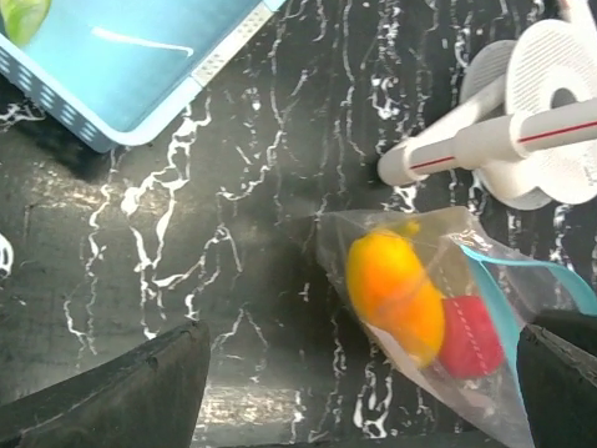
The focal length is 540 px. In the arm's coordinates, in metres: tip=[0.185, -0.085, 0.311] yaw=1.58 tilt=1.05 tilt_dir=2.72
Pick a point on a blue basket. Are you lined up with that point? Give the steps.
Blue basket: pixel (146, 28)
Going straight down, the gripper lands at: (126, 306)
Error right in the image ≈ 0.009 m
Error up in the image ≈ 0.206 m
Image right, in the arm's axes = (cos(yaw), sin(yaw)) = (cos(1.58), sin(1.58)) = (-0.009, 1.000)
Image up, in the arm's axes = (-sin(yaw), cos(yaw)) = (-1.000, -0.009)
Move = error right × image right + error up × image up = 0.009 × (-0.009, 1.000) + 0.206 × (-1.000, -0.009) = (-0.206, 0.007) m
Target = tip + move = (0.185, -0.085) + (-0.206, 0.007) = (-0.021, -0.078) m
Length of the move = √((-0.206)² + 0.007²) = 0.206 m
Lined up (within 0.02 m)? 0.206 ≥ 0.02, so no
